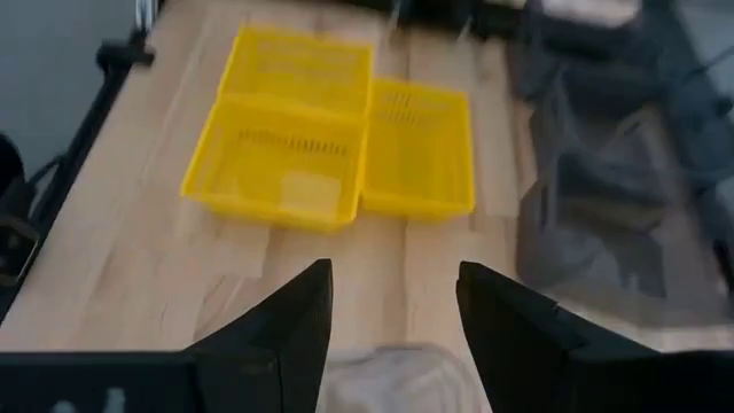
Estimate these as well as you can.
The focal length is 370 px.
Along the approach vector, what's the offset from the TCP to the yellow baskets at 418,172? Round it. The yellow baskets at 418,172: 0.32 m.
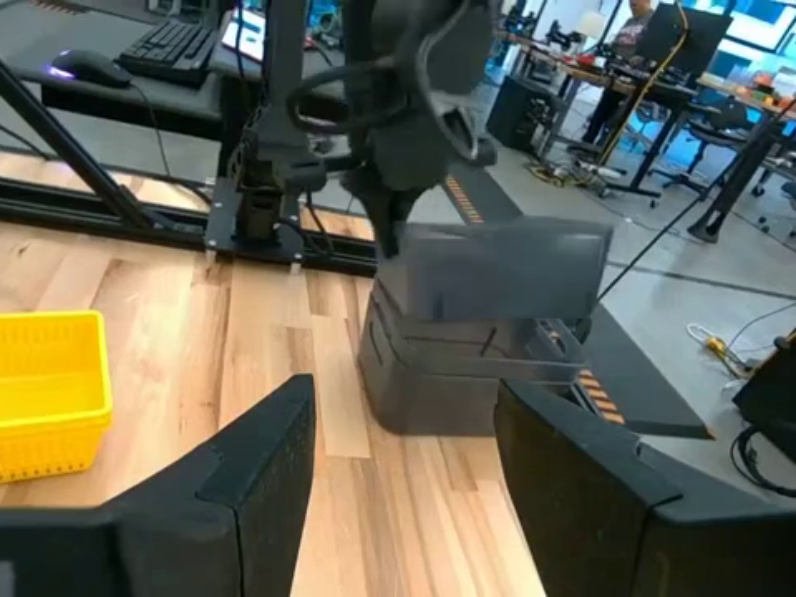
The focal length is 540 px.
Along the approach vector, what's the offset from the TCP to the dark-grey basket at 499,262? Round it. The dark-grey basket at 499,262: 0.33 m.
